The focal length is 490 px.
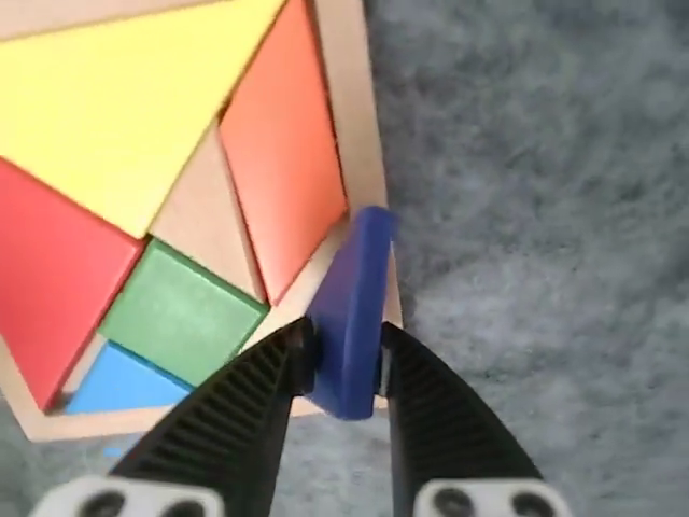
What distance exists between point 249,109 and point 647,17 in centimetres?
8.9

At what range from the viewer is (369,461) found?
165mm

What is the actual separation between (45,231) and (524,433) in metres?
0.151

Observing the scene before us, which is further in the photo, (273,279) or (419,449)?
(273,279)

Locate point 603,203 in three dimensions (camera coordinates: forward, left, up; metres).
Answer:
(0.124, -0.067, 0.013)

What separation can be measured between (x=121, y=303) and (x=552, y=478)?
146 mm

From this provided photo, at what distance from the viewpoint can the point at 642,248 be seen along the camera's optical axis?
12.8 centimetres

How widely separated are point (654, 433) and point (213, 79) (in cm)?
16.3

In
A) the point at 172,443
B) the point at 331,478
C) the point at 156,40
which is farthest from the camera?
the point at 331,478

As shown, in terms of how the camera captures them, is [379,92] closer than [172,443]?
No

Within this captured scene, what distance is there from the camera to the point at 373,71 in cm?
11.5

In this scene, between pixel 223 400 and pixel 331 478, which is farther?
pixel 331 478

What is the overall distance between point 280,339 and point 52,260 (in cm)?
6.6

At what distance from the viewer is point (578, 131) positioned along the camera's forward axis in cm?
11.7

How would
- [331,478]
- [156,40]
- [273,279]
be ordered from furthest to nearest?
[331,478], [273,279], [156,40]

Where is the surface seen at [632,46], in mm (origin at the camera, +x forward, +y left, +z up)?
(109, -65, 46)

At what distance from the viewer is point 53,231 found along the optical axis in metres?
0.125

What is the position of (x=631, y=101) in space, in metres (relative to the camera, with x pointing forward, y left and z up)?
(0.113, -0.068, 0.035)

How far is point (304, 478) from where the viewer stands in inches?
6.73

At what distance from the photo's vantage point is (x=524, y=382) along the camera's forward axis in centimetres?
14.8

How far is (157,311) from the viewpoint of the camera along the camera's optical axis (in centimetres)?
13.2

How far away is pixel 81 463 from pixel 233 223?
118mm

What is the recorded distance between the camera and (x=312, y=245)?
0.404ft
